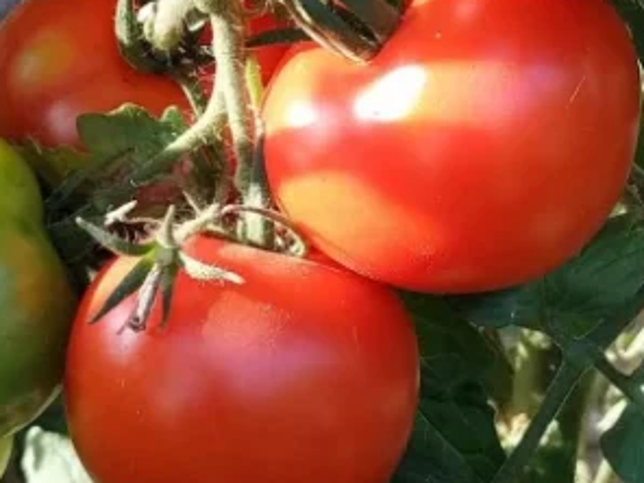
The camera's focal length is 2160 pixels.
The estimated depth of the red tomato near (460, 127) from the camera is 15 inches.
